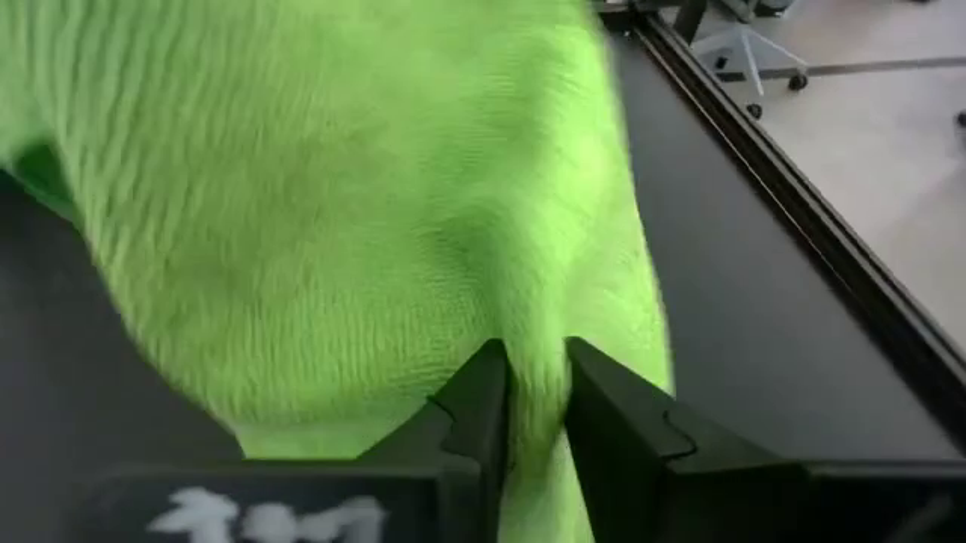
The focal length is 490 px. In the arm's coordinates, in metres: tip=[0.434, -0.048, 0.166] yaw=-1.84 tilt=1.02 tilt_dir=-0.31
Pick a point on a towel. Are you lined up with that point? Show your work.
Towel: pixel (539, 340)
Where the gripper would land, going straight down: (531, 357)
Error right in the picture ~ -0.001 m
Error up in the picture ~ -0.008 m (measured parallel to the ground, though from here the point appears above the landing spot)
Picture right, in the arm's axes = (cos(yaw), sin(yaw)) = (cos(-1.84), sin(-1.84)) = (-0.266, -0.964)
Picture up, in the arm's axes = (-sin(yaw), cos(yaw)) = (0.964, -0.266)
Move = error right * picture right + error up * picture up = -0.001 * (-0.266, -0.964) + (-0.008) * (0.964, -0.266) = (-0.007, 0.003) m
Target = tip + move = (0.434, -0.048) + (-0.007, 0.003) = (0.427, -0.045) m
Distance to move = sqrt((-0.007)**2 + 0.003**2) = 0.008 m
Lined up (within 0.02 m)? 0.008 < 0.02, so yes
